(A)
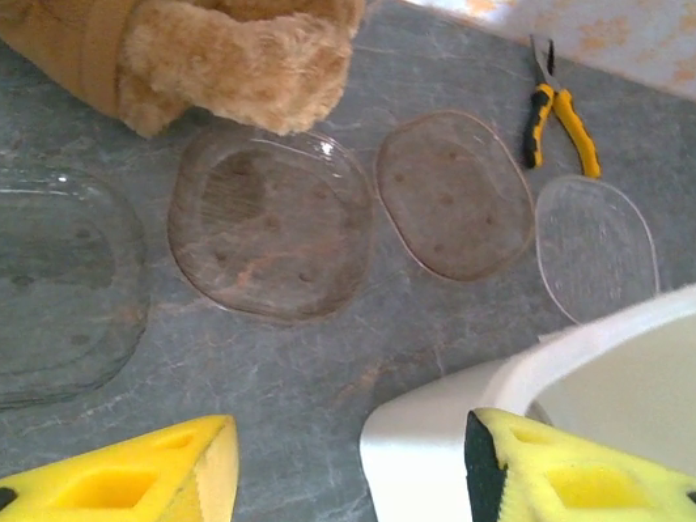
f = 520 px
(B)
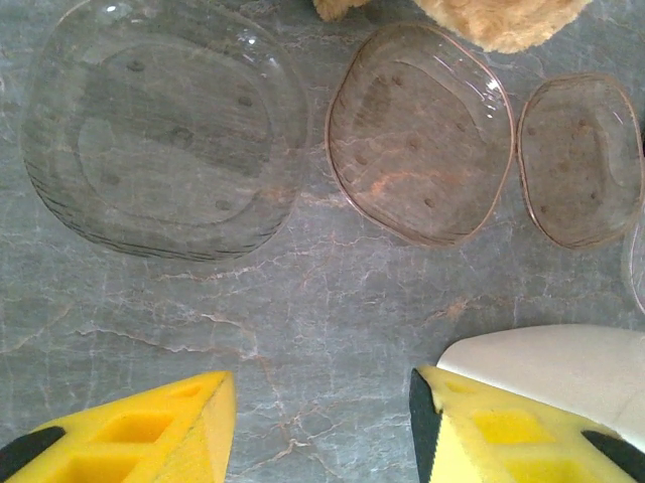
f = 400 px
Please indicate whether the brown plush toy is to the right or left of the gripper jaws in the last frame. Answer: Right
